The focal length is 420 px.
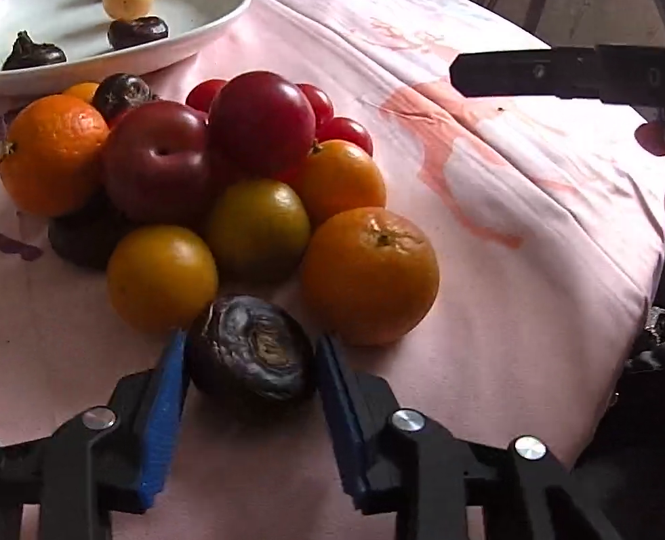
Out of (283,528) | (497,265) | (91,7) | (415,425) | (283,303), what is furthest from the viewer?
(91,7)

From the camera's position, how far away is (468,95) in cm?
15.7

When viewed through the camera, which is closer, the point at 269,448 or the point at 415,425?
the point at 415,425

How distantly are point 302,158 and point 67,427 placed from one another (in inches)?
4.62

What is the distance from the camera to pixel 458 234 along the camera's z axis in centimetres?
18.2

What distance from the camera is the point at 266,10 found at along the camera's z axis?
31.5cm

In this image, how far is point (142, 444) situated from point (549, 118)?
32.2 cm

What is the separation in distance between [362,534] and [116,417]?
0.076 meters

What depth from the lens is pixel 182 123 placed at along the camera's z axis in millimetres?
119

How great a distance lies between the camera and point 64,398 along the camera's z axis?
0.113 metres

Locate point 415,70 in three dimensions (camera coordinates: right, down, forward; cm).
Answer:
(6.7, -14.5, 28.0)

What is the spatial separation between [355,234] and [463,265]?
0.212ft

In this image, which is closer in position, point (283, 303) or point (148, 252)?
point (148, 252)

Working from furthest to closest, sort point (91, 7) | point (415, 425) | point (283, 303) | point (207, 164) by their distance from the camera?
1. point (91, 7)
2. point (283, 303)
3. point (207, 164)
4. point (415, 425)

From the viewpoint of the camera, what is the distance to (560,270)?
17.4 centimetres

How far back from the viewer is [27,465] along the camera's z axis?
5.9cm

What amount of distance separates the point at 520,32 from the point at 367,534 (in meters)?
0.479

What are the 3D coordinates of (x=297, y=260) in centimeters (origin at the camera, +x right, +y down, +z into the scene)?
(-1.2, -0.3, 14.6)

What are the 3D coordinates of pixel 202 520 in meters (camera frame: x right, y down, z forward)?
(-0.033, 0.071, 0.098)

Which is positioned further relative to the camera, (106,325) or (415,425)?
(106,325)

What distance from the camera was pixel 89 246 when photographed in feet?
0.435

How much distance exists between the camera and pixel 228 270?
0.465 ft

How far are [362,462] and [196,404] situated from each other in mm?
65
